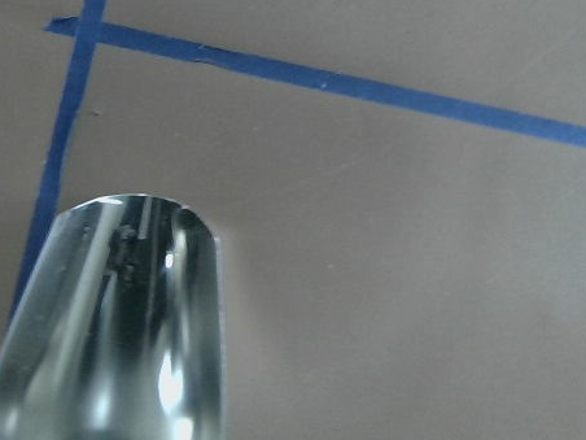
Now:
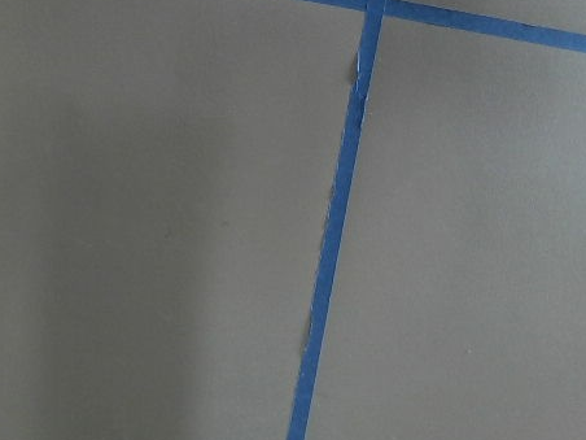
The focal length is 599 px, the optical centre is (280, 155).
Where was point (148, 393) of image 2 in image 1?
out of view
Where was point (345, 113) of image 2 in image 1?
out of view
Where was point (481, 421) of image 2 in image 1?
out of view
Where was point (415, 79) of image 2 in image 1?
out of view
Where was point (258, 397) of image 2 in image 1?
out of view
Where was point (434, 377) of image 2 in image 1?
out of view
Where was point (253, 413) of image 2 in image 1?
out of view
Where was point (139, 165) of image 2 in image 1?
out of view
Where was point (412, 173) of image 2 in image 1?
out of view
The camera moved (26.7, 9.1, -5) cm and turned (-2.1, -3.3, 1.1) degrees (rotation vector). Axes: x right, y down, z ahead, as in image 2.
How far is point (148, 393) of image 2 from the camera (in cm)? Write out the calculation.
In image 1: out of view, so can't triangulate
Depth by eye ≈ 34.6 cm
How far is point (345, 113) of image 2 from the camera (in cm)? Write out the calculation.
In image 1: out of view, so can't triangulate
Depth by eye ≈ 34.6 cm
